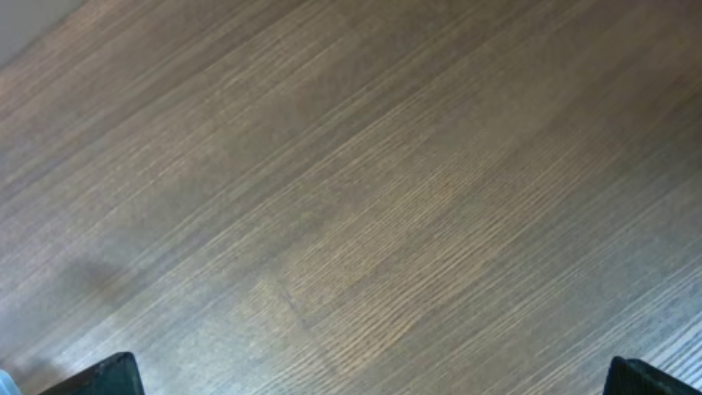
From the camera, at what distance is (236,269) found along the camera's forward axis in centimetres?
37.2

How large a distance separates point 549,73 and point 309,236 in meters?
0.222

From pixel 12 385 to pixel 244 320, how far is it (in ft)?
0.594

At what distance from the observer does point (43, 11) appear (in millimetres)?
419

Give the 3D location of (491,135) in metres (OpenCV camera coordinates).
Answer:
(0.107, -0.047, 0.359)

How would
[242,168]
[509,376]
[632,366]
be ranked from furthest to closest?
[242,168] > [509,376] > [632,366]

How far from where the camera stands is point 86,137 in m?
0.411

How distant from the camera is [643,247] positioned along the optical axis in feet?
1.076

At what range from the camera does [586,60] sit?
35.7 cm

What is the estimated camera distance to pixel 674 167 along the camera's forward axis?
1.095ft

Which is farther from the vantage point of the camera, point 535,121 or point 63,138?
point 63,138

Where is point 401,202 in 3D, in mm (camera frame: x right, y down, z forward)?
(38, 4, 361)

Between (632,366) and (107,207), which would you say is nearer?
(632,366)

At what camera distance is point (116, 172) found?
401 millimetres

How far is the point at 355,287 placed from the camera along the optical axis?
1.167 ft

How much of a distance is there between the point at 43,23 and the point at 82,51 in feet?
0.135

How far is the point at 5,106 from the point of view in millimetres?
428

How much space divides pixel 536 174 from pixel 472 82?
0.086 meters

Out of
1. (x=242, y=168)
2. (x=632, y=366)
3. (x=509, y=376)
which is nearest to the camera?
(x=632, y=366)

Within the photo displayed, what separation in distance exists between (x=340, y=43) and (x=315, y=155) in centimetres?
9.4

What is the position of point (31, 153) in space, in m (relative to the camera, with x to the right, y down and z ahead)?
(-0.264, -0.036, 0.416)

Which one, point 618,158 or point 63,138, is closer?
point 618,158

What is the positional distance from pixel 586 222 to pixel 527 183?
0.050m
